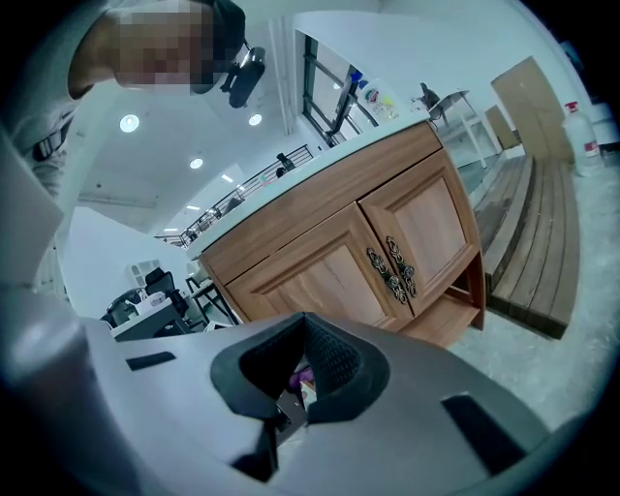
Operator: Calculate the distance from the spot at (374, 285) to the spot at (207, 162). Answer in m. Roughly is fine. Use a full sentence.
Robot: The estimated distance from the spot at (207, 162) to the spot at (374, 285) is 6.46m.
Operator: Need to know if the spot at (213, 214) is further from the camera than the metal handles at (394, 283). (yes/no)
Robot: Yes.
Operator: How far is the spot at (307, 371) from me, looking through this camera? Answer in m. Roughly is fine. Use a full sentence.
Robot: The estimated depth of the spot at (307, 371) from the camera is 0.20m.
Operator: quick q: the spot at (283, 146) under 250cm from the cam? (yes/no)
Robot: No.
